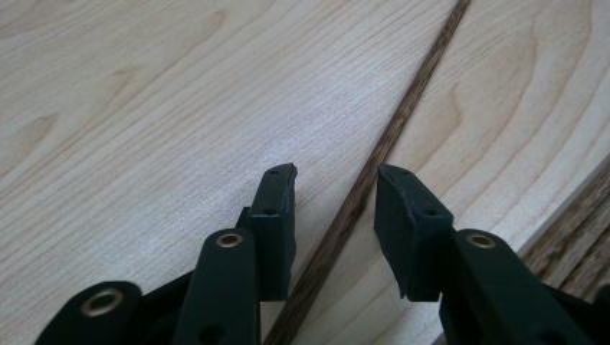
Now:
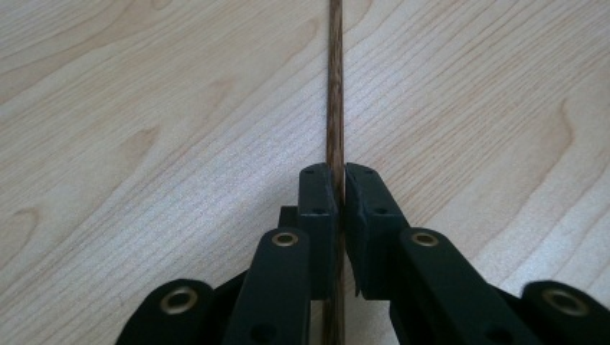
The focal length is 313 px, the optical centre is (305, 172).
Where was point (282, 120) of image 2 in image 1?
[180, 106]
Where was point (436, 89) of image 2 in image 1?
[333, 75]
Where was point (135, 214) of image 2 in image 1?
[26, 198]
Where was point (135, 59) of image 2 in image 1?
[43, 50]
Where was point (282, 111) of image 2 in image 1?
[181, 98]
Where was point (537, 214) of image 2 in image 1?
hidden
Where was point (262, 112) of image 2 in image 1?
[161, 99]
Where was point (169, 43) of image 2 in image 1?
[77, 35]
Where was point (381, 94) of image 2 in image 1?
[279, 80]
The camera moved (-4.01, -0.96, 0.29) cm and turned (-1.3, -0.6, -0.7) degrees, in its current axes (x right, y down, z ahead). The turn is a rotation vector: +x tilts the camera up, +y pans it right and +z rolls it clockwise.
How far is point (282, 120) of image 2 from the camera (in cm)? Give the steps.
Same point in image 1: (180, 106)
Lens distortion: small
Without the rotation = (180, 106) rotated by (1.3, 0.6, 0.7) degrees = (184, 97)
Shift in x = 184 - 282 = -98 px
Pixels from centre = 184 - 305 = -121 px
Depth = (focal length × move right - pixels from centre × move ahead) / shift = (313 × (-4.01) - (-121) × 0.29) / (-98) = (-1255.13 - (-35.09)) / (-98) = -1220.04 / (-98) = 12.4 cm
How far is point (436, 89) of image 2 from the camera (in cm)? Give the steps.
Same point in image 1: (333, 75)
Lens distortion: small
Without the rotation = (333, 75) rotated by (1.3, 0.6, 0.7) degrees = (338, 67)
Shift in x = 338 - 436 = -98 px
Pixels from centre = 338 - 305 = 33 px
Depth = (focal length × move right - pixels from centre × move ahead) / shift = (313 × (-4.01) - 33 × 0.29) / (-98) = (-1255.13 - 9.57) / (-98) = -1264.7 / (-98) = 12.9 cm
